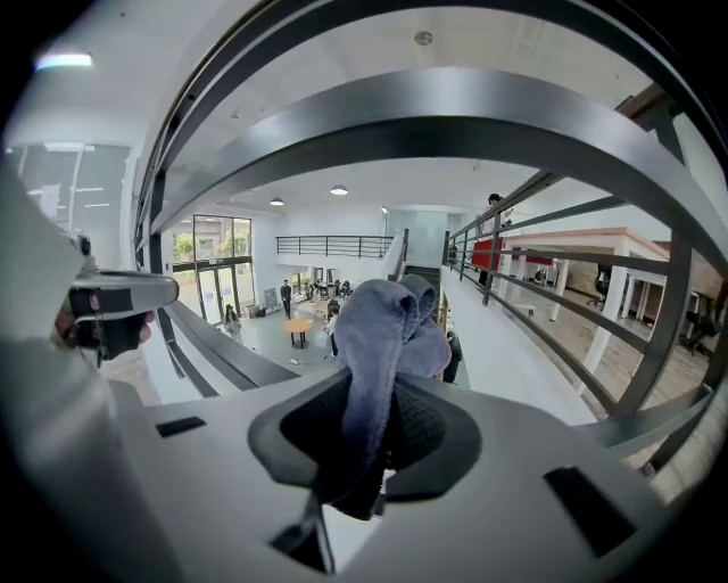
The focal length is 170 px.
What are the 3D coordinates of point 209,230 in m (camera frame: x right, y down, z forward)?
(-6.225, -2.296, 5.351)

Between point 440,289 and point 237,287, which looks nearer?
point 440,289

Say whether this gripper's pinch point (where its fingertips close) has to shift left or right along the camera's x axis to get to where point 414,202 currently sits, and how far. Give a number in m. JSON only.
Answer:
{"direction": "right", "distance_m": 1.809}

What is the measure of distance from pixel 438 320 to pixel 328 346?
353.8 cm

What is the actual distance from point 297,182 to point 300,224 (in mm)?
1938

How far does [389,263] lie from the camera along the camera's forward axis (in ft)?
14.008

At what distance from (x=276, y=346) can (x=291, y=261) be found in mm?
4295

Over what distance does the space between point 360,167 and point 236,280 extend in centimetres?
715.7

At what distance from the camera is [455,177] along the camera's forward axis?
4.907 metres

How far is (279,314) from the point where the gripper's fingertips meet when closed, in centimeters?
901.5

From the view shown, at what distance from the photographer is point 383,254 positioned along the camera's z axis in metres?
6.585

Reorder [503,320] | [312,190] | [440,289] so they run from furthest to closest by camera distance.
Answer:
1. [312,190]
2. [440,289]
3. [503,320]

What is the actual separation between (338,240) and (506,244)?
6.440 m

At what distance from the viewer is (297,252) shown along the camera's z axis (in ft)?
25.808

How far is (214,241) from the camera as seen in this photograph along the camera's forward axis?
561.8 centimetres

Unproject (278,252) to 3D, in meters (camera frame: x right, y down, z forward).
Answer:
(-4.509, -1.847, 8.318)

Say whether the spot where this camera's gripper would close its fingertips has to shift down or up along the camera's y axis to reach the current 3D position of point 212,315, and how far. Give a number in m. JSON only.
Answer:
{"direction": "down", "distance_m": 1.150}

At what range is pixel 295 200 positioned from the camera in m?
7.175

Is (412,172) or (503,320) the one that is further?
(412,172)

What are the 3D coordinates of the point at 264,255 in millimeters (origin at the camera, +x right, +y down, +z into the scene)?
(-4919, -1573, 7684)

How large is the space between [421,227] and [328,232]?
4143 mm

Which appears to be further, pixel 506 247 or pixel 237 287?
pixel 237 287

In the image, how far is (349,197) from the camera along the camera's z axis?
6481 mm

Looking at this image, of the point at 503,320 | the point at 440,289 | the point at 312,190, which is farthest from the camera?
the point at 312,190

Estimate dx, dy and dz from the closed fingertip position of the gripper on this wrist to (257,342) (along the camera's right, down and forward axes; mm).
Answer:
(-3843, 1906, 5355)

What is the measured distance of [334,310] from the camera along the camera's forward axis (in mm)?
6676

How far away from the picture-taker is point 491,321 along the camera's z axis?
1.120 m
